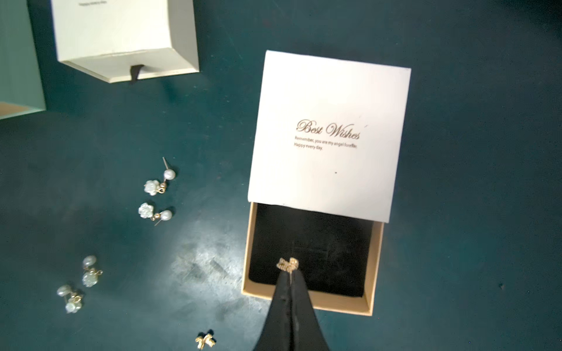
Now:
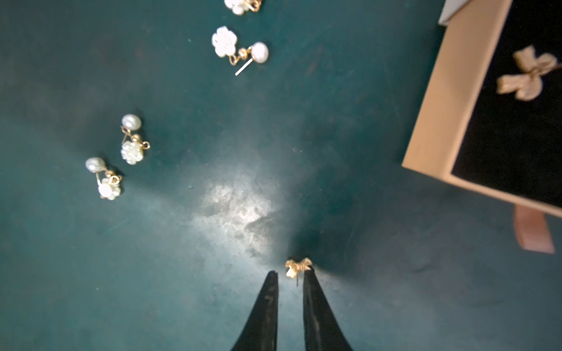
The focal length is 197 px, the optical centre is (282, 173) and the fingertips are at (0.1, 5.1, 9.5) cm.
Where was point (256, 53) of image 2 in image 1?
[164, 216]
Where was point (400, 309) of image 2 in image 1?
out of view
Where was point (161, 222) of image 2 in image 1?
[113, 321]
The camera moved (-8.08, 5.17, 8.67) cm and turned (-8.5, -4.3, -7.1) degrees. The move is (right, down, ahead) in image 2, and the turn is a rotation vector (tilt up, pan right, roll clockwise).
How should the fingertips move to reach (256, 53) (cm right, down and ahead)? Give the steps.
Match in image 1: (164, 216)
Lens distortion: small, but non-square pixels can throw off triangulation
Depth ≈ 9.8 cm
Right of the camera ≈ -1.3 cm
Down from the camera ≈ -5.6 cm
From the fingertips = (right, down, depth) - fingertips = (-1.3, -5.6, 9.8) - (0.1, 5.1, 9.5) = (-1.4, -10.7, 0.3) cm
Between the fingers? no
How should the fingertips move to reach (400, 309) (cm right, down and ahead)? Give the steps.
Match in image 1: out of view, so can't triangulate
Depth ≈ 11.0 cm
Right of the camera ≈ 6.6 cm
Down from the camera ≈ 7.1 cm
From the fingertips = (right, down, depth) - fingertips = (6.6, 7.1, 11.0) - (0.1, 5.1, 9.5) = (6.5, 2.0, 1.5) cm
Between the fingers? no
